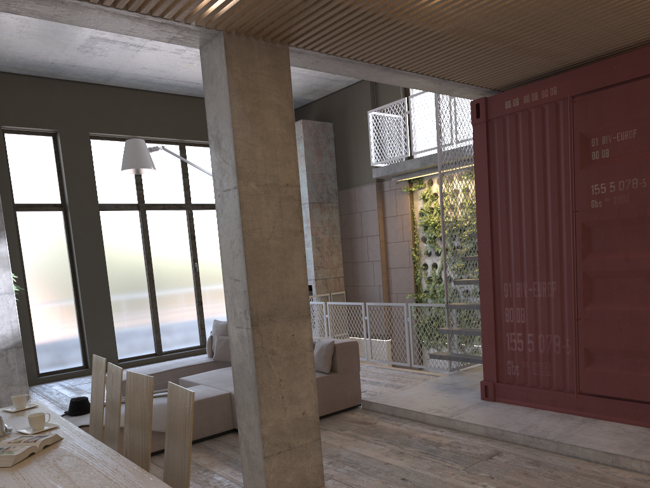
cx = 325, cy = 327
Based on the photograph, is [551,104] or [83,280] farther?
[83,280]

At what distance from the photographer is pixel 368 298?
1153 cm

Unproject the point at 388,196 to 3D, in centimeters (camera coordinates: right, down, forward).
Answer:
(124, -256, 1086)

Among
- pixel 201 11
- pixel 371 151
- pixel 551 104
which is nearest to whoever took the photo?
pixel 201 11

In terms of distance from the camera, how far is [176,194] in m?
11.1

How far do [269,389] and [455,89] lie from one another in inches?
137

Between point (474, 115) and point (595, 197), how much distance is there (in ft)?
5.02

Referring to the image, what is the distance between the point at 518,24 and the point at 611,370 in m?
2.94

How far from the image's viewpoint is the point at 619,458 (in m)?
4.21

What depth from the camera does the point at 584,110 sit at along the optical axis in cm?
477

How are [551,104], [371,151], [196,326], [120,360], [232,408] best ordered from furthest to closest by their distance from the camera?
[196,326]
[120,360]
[371,151]
[232,408]
[551,104]

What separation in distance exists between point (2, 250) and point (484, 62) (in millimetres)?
6297

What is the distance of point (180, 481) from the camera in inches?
105

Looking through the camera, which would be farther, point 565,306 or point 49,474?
point 565,306

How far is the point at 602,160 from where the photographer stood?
4.73 meters

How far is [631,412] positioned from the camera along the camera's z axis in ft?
15.9

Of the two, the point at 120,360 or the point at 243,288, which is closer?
the point at 243,288

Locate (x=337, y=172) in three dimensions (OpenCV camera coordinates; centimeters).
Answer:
(26, -328, 1175)

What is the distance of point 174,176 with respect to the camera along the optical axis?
1106 cm

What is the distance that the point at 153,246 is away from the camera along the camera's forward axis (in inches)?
428

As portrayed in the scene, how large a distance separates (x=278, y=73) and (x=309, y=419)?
2501mm

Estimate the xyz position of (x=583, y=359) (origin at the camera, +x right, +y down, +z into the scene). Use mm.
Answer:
(2361, 286, 5080)

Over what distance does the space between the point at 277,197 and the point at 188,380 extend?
337 centimetres
